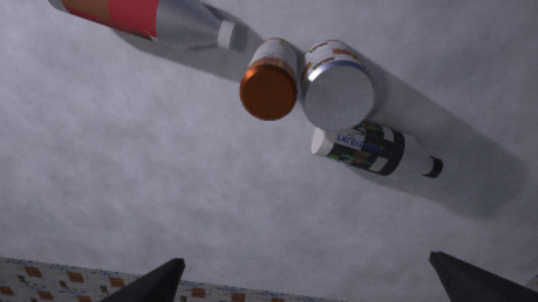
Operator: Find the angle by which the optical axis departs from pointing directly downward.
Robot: 31°
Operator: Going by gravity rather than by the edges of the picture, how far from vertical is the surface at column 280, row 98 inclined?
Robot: 90°
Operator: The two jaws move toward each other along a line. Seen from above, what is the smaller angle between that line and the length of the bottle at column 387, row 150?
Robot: 20°
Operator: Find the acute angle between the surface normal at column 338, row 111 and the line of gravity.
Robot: 0°
